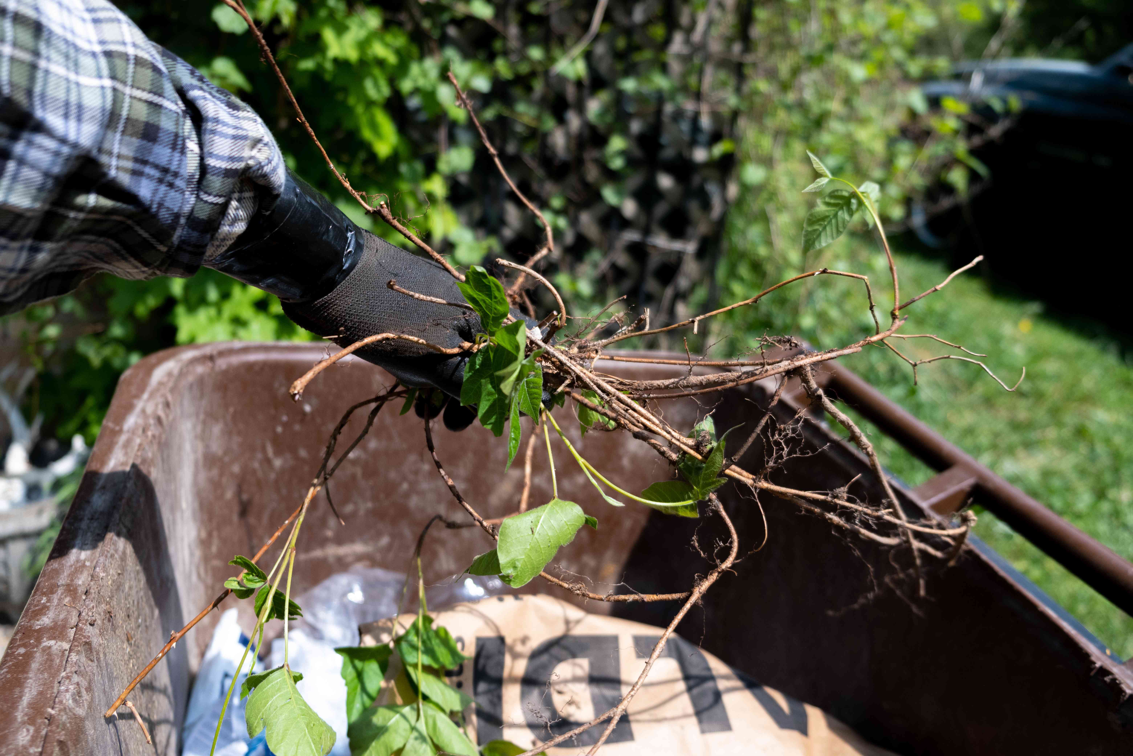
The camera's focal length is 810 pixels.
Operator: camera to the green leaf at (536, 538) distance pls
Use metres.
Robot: Along the camera's viewing axis, the green leaf at (536, 538) is 0.505 m out.
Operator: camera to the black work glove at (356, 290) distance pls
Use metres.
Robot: Along the camera's viewing axis, the black work glove at (356, 290) is 0.578 m out.
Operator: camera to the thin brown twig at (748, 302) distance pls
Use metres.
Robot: Along the camera's viewing axis, the thin brown twig at (748, 302) is 0.637 m out.
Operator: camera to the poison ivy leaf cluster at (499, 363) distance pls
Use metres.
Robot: Along the camera's viewing axis, the poison ivy leaf cluster at (499, 363) is 0.500 m out.
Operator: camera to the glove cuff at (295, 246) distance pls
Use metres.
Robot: Along the camera's viewing axis, the glove cuff at (295, 246) is 0.542 m out.
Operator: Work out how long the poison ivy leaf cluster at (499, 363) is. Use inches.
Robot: At its longest, the poison ivy leaf cluster at (499, 363) measures roughly 5.1 in.
